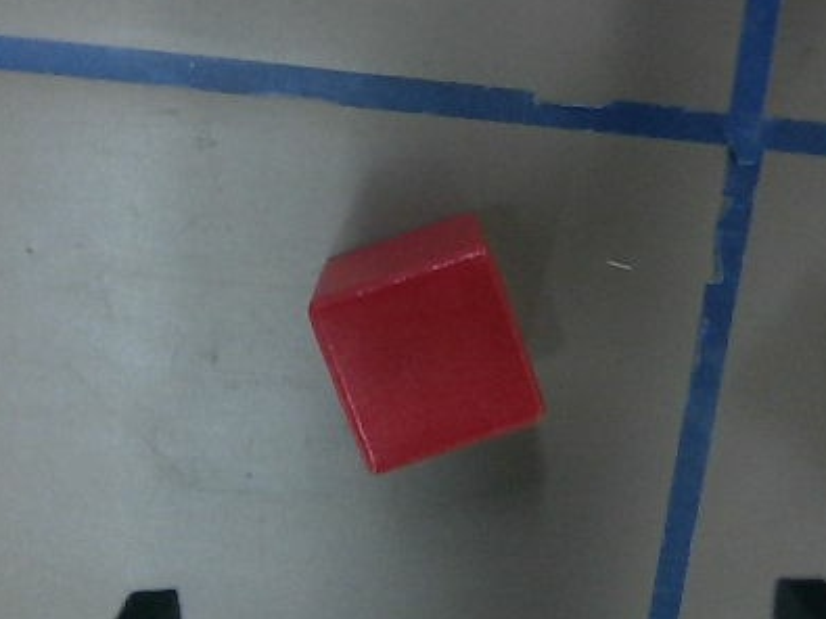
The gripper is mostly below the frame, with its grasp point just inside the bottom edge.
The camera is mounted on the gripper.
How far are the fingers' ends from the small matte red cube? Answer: 88mm
